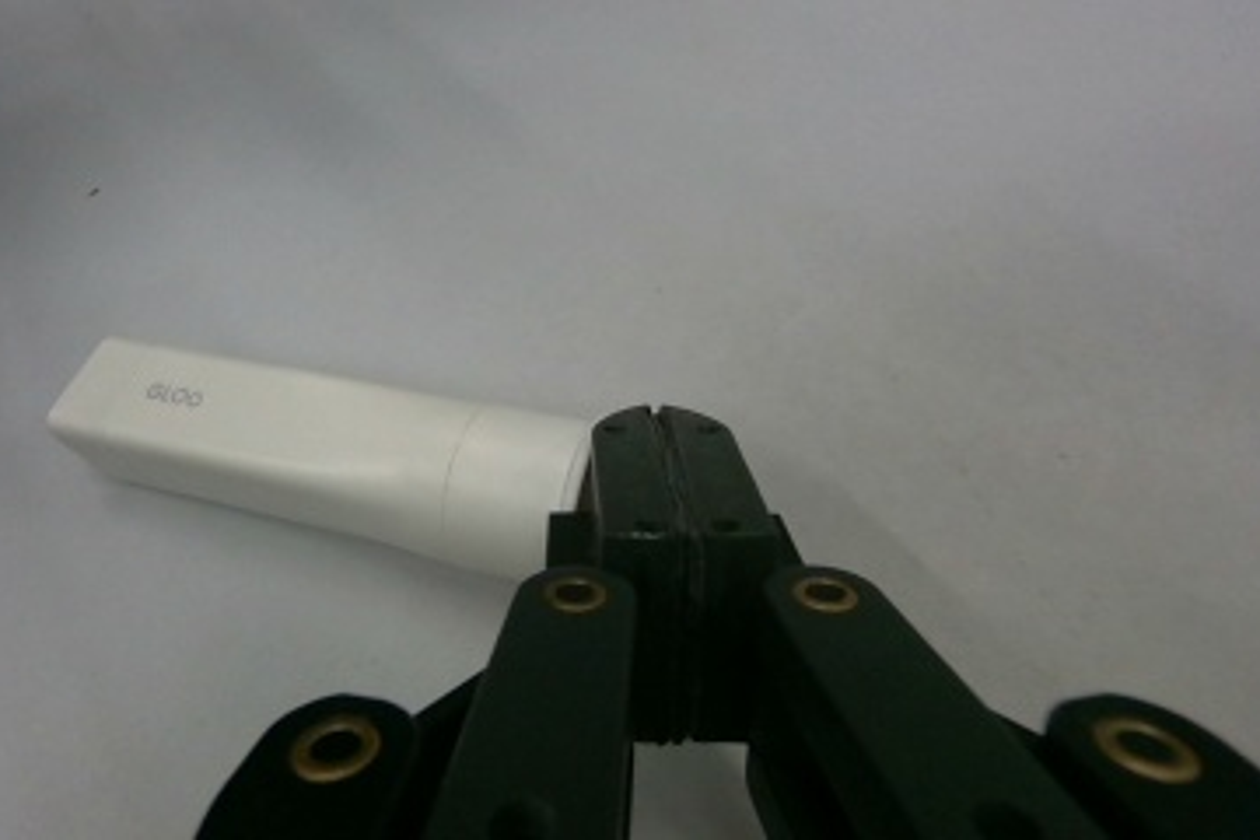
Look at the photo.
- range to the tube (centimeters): 11.0
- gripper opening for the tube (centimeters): 2.3
